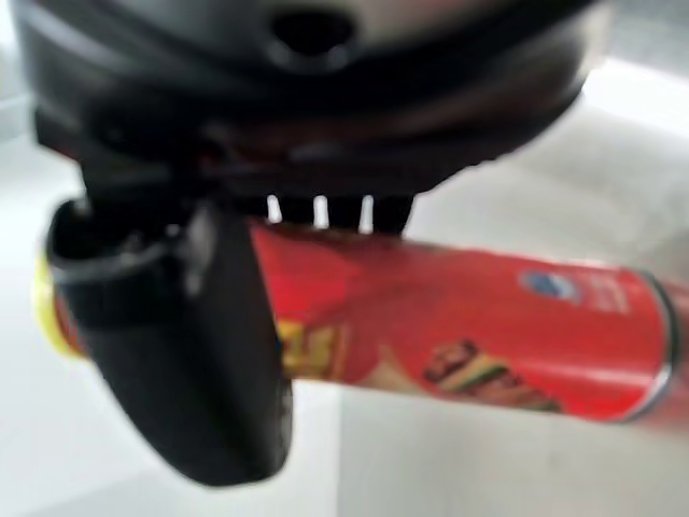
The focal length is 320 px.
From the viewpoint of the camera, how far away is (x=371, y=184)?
2.48 inches

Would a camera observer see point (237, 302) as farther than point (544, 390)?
No

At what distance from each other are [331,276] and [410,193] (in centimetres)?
3.5

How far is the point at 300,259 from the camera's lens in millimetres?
94

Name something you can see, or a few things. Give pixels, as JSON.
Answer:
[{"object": "red can", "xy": [452, 322]}]

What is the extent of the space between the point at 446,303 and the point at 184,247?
6.7cm

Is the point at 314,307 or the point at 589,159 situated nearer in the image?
the point at 314,307

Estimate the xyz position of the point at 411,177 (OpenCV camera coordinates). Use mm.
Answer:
(13, -18, 61)

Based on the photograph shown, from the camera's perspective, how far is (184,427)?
68mm

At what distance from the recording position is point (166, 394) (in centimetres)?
6.3

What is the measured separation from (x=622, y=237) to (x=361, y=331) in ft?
0.584

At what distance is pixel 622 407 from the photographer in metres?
0.095

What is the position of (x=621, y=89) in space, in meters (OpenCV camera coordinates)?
(0.161, -0.105, 0.187)

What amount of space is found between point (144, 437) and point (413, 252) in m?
0.081

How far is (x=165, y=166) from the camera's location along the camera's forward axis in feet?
0.174

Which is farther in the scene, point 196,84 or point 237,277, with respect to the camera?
point 237,277

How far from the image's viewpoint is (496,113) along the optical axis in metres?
0.048

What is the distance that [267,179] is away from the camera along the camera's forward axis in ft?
0.197
